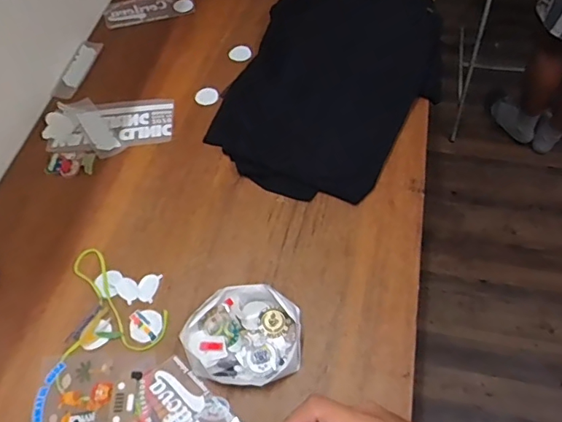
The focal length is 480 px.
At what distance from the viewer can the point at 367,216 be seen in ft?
3.185

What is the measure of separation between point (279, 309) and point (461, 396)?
0.961 m

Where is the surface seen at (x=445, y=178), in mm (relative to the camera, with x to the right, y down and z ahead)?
(654, -129, 1882)

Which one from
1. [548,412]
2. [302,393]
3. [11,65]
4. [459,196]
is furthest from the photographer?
[459,196]

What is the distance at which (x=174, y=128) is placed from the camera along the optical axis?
44.74 inches

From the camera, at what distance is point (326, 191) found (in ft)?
3.260

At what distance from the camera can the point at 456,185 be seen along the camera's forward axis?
187.8cm

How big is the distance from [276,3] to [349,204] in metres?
0.625

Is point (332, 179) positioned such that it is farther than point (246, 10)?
No

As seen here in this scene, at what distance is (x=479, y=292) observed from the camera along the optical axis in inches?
67.03

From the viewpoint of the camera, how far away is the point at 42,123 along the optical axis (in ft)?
3.834

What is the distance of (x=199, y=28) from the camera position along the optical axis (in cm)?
133.1

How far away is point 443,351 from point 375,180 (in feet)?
2.882

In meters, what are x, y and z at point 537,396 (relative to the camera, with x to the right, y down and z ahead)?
(0.829, 0.600, 1.513)

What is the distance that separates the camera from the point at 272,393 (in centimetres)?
79.4

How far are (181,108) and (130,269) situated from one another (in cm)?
42.4

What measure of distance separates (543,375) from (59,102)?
1666 millimetres

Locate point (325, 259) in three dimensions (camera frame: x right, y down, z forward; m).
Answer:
(0.087, 0.094, 0.933)

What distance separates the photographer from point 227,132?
1.073 metres

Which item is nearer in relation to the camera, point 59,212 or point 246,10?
point 59,212

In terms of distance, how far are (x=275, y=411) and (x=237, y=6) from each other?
1073 mm

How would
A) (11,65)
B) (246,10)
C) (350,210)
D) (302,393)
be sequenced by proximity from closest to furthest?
(302,393)
(350,210)
(11,65)
(246,10)
